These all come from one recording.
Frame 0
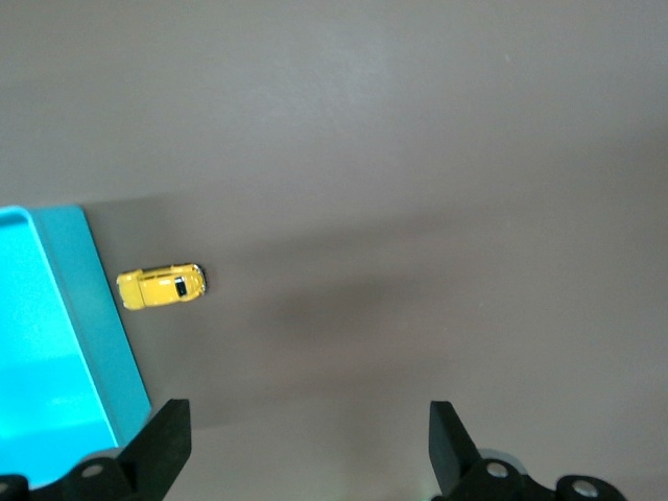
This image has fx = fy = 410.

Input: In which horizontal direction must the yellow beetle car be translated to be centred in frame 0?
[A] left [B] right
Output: B
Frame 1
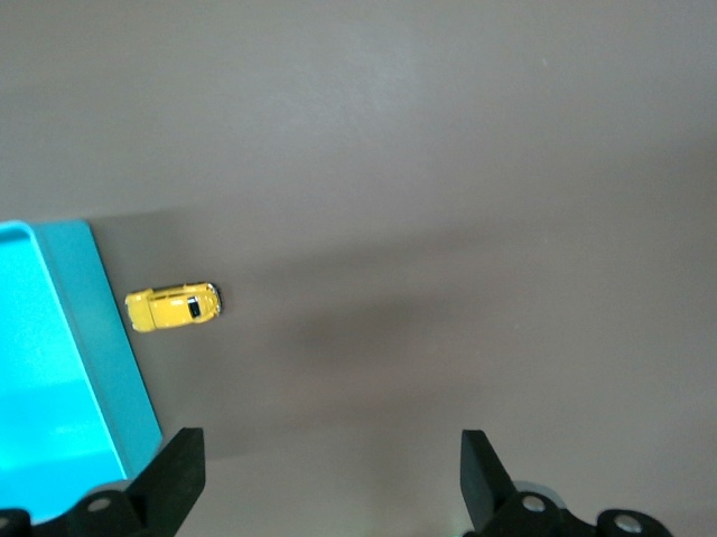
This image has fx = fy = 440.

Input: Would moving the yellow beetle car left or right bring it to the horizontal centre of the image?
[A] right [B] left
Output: A
